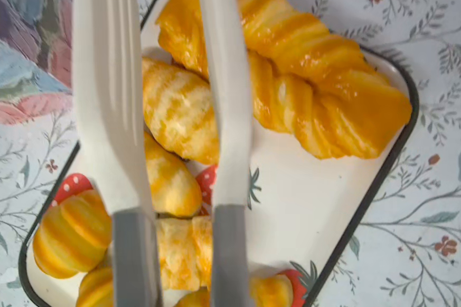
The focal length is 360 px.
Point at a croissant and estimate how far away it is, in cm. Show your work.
Location: (73, 233)
Edge pixels: (56, 205), (88, 271)
Span in the image = √((88 − 56)² + (271 − 205)²) = 73 px
Real span ≈ 6.5 cm
Distance from the camera = focal length × real span / span in the image = 360 × 6.5 / 73 = 32.1 cm
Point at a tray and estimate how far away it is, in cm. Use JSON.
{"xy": [305, 204], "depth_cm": 32.4}
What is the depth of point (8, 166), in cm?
40.6
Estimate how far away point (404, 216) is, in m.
0.307
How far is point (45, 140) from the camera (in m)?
0.398
